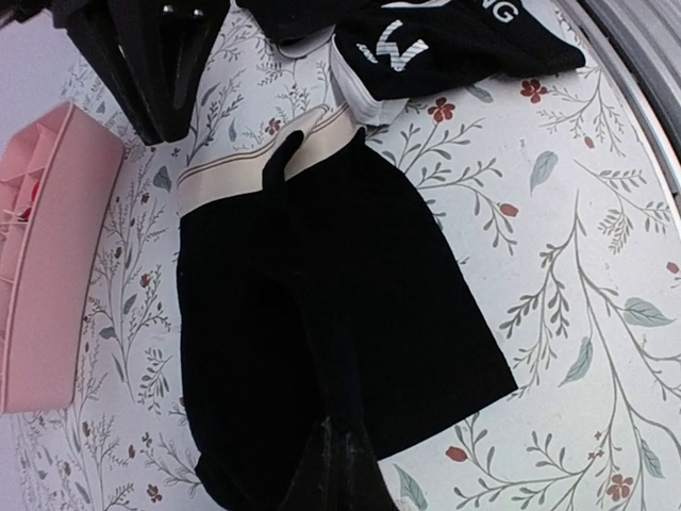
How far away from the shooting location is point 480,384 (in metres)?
0.165

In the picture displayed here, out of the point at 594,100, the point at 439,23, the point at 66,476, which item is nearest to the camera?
the point at 594,100

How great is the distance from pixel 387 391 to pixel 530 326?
81mm

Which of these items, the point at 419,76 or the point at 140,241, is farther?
the point at 140,241

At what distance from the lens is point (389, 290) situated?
19.1 centimetres

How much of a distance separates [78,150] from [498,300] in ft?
1.162

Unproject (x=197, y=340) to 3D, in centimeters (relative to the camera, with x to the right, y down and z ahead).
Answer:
(-8.6, 5.5, 20.7)

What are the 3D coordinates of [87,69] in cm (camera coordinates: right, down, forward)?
(-42.6, -30.8, 46.5)

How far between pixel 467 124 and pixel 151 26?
18.0 cm

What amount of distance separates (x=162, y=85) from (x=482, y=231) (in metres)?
0.176

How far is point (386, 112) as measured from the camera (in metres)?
0.211

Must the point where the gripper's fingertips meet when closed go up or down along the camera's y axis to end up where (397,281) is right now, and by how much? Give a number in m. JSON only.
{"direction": "up", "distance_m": 0.035}

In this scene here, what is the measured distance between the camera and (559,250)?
168 millimetres

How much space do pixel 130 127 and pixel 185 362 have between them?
278 mm

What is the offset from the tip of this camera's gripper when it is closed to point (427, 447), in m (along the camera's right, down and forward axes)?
(0.046, 0.051, 0.073)

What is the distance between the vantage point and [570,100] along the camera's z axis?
183mm

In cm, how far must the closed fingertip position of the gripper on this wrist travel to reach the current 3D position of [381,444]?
9.5

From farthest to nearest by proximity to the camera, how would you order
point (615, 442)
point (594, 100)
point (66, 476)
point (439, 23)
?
point (66, 476), point (439, 23), point (594, 100), point (615, 442)

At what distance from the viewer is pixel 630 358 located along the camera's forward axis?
5.47 inches

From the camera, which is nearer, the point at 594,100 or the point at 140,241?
the point at 594,100

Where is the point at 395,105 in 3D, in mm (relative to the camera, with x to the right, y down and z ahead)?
(36, -89, 211)

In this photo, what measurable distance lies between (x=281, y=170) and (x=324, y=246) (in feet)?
0.190

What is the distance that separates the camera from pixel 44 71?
0.463 m

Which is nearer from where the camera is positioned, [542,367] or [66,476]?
[542,367]

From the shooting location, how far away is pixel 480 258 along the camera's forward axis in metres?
0.182

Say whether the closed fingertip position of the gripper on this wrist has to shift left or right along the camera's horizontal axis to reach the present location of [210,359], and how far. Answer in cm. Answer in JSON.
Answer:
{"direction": "left", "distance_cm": 7.6}

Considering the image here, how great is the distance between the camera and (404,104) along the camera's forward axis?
0.214 metres
